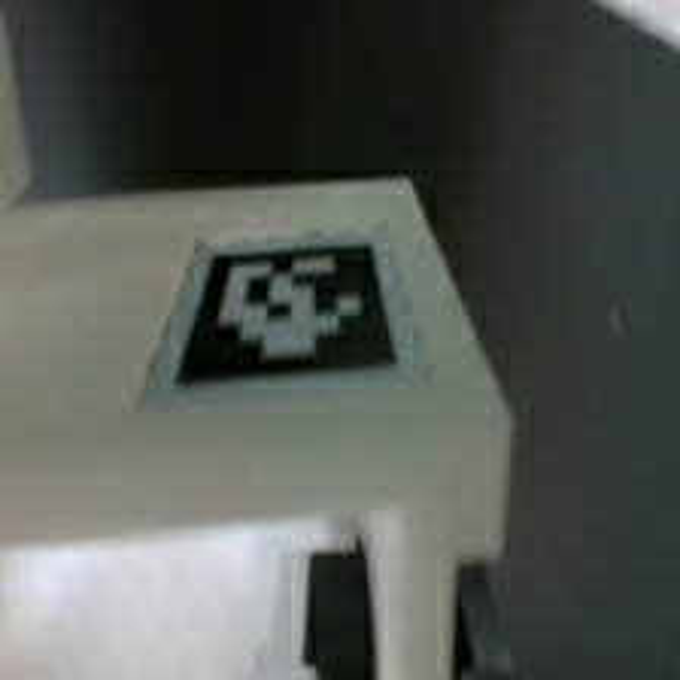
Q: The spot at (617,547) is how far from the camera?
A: 14.8cm
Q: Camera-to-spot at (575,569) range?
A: 15.0cm
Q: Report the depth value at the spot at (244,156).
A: 11.7cm
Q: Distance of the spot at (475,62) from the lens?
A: 11.4cm
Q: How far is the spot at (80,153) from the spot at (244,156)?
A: 3.9cm
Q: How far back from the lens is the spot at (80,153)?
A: 11.5cm
